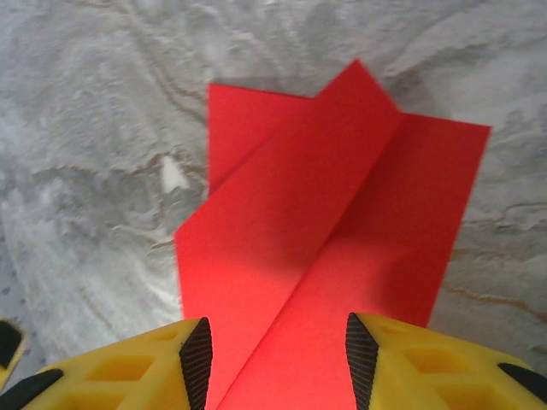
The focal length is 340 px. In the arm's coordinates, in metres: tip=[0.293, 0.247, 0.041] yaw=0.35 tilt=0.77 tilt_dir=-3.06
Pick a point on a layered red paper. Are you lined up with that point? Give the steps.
Layered red paper: at (329, 218)
Where the gripper would land, going straight down: (326, 298)
Error right in the picture: about 0.002 m
Error up in the picture: about 0.029 m
Picture right, in the arm's axes = (cos(yaw), sin(yaw)) = (cos(0.35), sin(0.35)) = (0.939, 0.343)
Picture up, in the arm's axes = (-sin(yaw), cos(yaw)) = (-0.343, 0.939)
Move = error right * picture right + error up * picture up = 0.002 * (0.939, 0.343) + 0.029 * (-0.343, 0.939) = (-0.008, 0.028) m
New position = tip + move = (0.293, 0.247) + (-0.008, 0.028) = (0.285, 0.275) m
Distance to move = sqrt((-0.008)^2 + 0.028^2) = 0.029 m
Lined up (within 0.02 m)? 0.029 >= 0.02, so no
